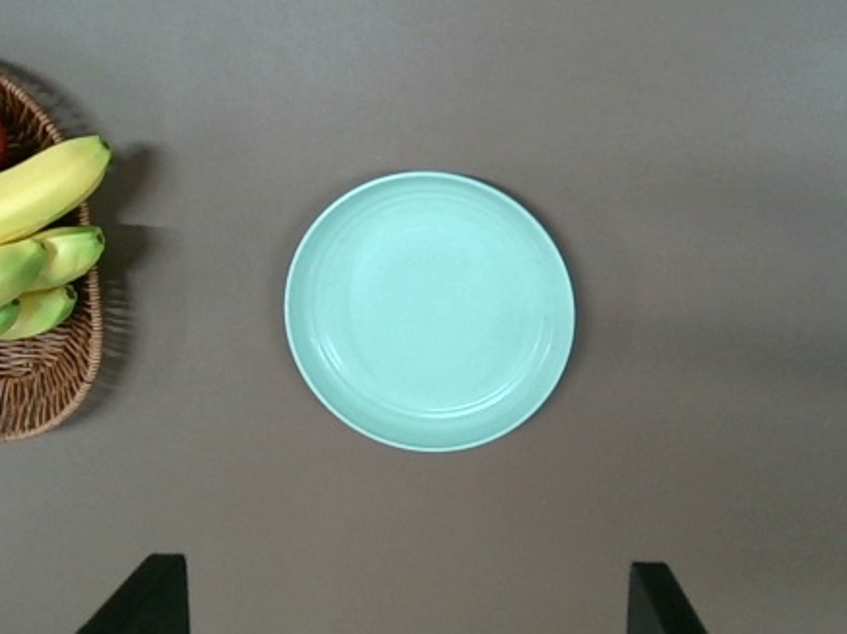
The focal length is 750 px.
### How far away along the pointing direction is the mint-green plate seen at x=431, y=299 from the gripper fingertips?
37 centimetres

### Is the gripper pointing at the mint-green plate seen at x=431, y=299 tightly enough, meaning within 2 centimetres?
no

